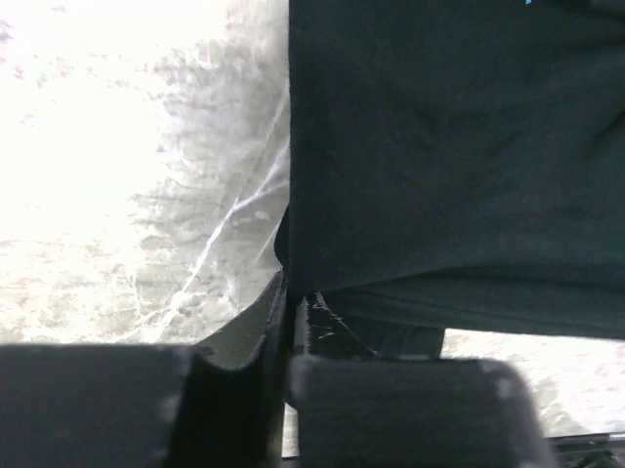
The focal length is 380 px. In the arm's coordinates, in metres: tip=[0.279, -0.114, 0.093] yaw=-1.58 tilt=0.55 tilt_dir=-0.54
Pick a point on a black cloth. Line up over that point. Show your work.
Black cloth: at (459, 124)
Going straight down, the gripper lands at: (258, 210)
Error right in the image ≈ 0.115 m
Error up in the image ≈ 0.048 m
Image right, in the arm's axes = (cos(yaw), sin(yaw)) = (cos(-1.58), sin(-1.58)) = (-0.009, -1.000)
Image up, in the arm's axes = (-sin(yaw), cos(yaw)) = (1.000, -0.009)
Move = error right × image right + error up × image up = 0.115 × (-0.009, -1.000) + 0.048 × (1.000, -0.009) = (0.047, -0.115) m
Goal = tip + move = (0.279, -0.114) + (0.047, -0.115) = (0.326, -0.229) m
Distance to move = √(0.047² + (-0.115)²) = 0.124 m
Lined up to begin with (within 0.02 m)? 0.124 ≥ 0.02, so no
